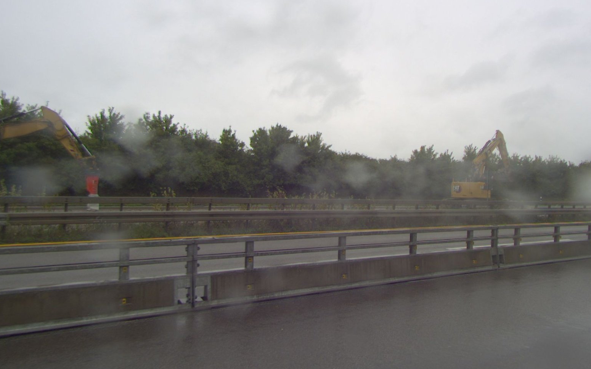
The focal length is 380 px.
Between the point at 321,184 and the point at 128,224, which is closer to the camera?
the point at 128,224

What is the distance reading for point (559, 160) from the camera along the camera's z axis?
66.3 meters

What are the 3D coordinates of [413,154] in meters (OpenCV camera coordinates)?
(16.97, -4.22, 53.58)

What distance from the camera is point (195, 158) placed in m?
36.0

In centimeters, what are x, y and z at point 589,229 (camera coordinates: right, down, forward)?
(739, 108, 913)

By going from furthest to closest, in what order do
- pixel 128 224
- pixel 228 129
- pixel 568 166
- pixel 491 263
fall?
pixel 568 166 → pixel 228 129 → pixel 128 224 → pixel 491 263

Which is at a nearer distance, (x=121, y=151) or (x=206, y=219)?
(x=206, y=219)

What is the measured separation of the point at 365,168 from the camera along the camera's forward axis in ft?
151

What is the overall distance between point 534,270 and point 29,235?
1210 cm

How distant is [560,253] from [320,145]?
35859 mm

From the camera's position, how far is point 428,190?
51833 mm

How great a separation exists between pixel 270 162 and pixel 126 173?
542 inches

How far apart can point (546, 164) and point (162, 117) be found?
2551 inches

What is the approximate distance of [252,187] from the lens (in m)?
38.5

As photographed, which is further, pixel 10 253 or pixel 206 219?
pixel 206 219

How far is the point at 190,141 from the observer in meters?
37.8

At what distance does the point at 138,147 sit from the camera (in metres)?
34.7

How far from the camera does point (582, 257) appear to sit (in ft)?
28.0

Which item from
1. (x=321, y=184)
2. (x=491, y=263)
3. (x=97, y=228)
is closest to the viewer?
(x=491, y=263)

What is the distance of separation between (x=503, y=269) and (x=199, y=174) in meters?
31.5

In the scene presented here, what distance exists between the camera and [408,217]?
16.6 metres

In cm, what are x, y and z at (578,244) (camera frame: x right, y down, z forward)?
(697, 142, 897)

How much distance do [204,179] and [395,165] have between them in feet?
86.6
